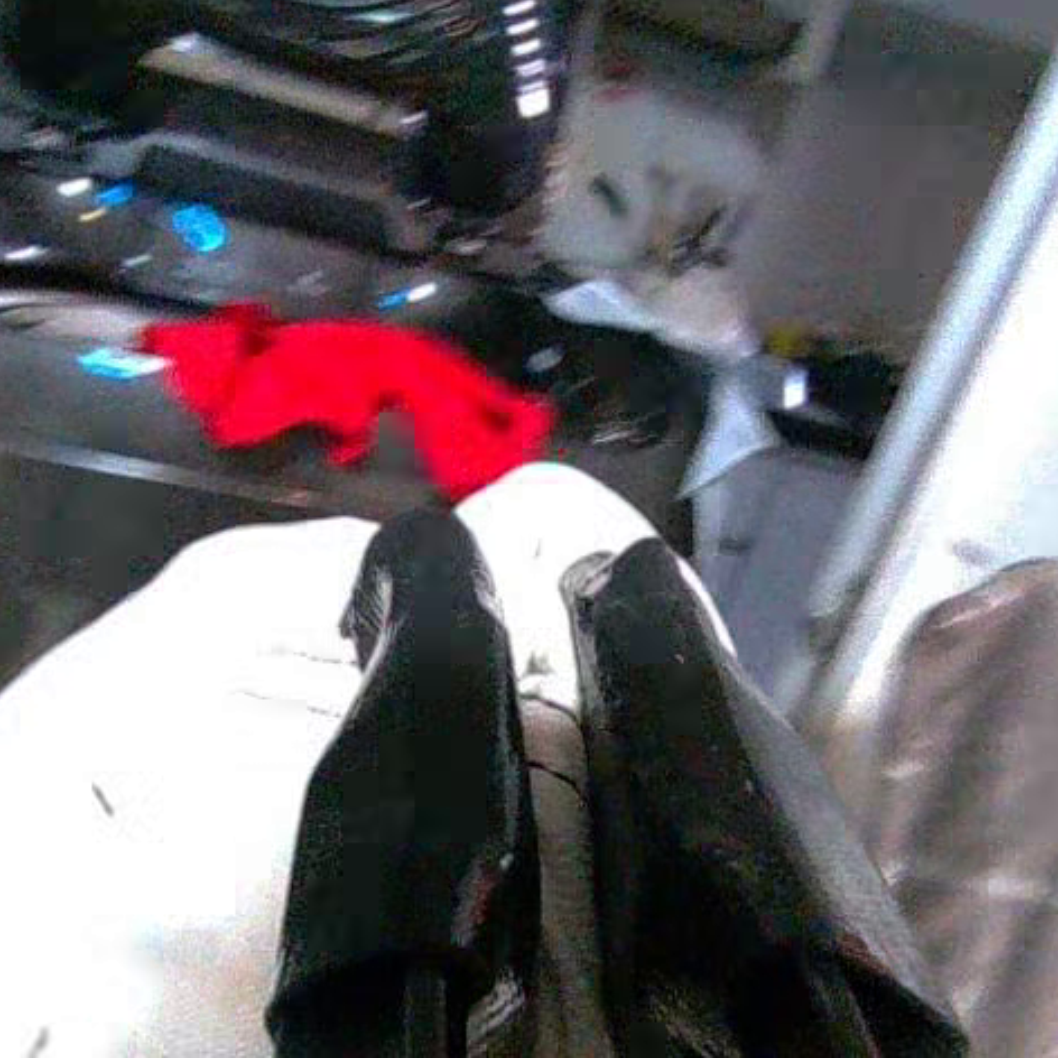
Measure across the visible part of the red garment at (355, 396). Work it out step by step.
Actual size ~ 18.7 cm
Endpoints: (146, 347), (545, 441)
Size in pixels = sqrt((545 - 146)**2 + (441 - 347)**2) = 410 px
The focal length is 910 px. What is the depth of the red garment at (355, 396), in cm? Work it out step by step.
Depth = focal length * actual size / size in pixels = 910 * 18.7 / 410 = 41.5 cm
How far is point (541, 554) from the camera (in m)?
0.100
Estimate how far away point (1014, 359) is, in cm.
41.5
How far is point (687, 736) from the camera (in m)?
0.063
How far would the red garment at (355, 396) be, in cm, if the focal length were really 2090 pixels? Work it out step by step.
Depth = focal length * actual size / size in pixels = 2090 * 18.7 / 410 = 95.3 cm
